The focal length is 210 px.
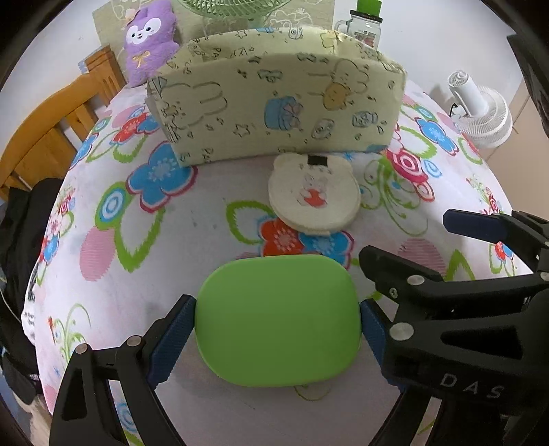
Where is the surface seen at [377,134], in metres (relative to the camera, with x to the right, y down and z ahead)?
(0.092, -0.096, 0.159)

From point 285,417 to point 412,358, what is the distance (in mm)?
103

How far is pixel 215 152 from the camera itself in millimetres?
167

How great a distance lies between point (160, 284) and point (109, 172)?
0.171 meters

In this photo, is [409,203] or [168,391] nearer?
[168,391]

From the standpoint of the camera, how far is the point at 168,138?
0.145 m

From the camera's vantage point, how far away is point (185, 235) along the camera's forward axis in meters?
0.152

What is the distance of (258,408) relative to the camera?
10.3 centimetres

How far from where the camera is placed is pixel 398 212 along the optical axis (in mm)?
161

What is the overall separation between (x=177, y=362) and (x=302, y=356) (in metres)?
0.087

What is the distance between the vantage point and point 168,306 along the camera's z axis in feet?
0.427

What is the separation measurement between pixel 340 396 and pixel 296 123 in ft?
0.658

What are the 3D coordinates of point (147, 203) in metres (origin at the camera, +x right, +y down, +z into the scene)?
(-0.118, -0.033, 0.165)

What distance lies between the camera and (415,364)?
4.6 cm

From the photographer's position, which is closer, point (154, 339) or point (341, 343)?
point (154, 339)

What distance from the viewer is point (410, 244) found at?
0.148 m

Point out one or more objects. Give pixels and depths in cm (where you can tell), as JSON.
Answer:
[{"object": "wooden chair", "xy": [45, 137]}, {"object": "printed storage box", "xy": [274, 100], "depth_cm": 12.6}, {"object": "green lid", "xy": [278, 319], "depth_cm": 10.0}]

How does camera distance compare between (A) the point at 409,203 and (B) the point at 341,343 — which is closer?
(B) the point at 341,343
